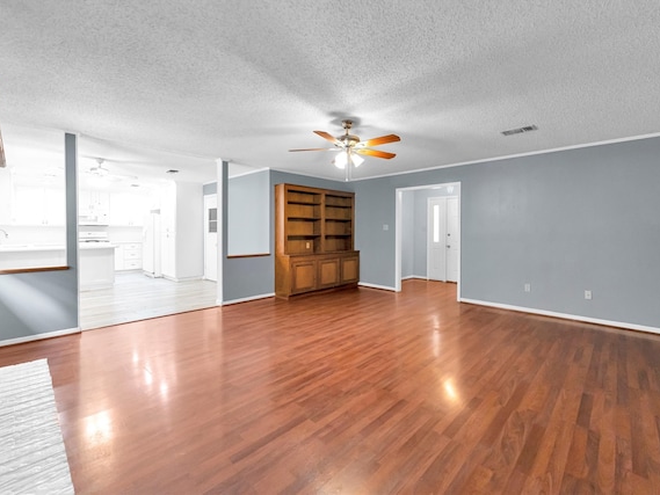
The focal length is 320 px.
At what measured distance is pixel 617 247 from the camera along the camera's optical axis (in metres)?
4.04

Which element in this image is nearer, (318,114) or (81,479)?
(81,479)

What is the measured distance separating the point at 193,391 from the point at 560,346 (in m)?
3.73

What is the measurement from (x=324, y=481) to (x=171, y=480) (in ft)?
2.53

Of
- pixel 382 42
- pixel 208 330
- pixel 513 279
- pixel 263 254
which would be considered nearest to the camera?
pixel 382 42

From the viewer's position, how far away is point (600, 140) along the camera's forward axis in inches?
161

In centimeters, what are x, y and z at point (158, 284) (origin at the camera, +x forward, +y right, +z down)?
(740, -386, 84)

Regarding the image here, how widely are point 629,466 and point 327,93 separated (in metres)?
3.17

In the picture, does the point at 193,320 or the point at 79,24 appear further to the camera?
the point at 193,320

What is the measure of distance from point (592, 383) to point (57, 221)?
34.7ft

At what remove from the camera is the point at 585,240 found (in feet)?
14.1

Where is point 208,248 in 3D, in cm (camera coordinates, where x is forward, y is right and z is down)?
(825, -306, 3)

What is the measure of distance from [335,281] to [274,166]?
2.64 meters

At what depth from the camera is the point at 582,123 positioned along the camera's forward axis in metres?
3.44

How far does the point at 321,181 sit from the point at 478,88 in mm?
4620

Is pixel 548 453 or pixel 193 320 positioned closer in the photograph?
pixel 548 453

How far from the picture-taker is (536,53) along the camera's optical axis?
2099 millimetres

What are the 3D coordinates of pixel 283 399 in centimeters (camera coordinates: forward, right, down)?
(242, -34, 114)

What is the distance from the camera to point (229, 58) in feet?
7.38

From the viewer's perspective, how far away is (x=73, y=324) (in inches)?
159

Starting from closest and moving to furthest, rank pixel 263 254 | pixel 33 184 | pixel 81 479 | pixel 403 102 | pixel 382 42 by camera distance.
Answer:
pixel 81 479, pixel 382 42, pixel 403 102, pixel 263 254, pixel 33 184

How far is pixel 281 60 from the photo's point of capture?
7.39ft

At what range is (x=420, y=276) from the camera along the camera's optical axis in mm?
8371
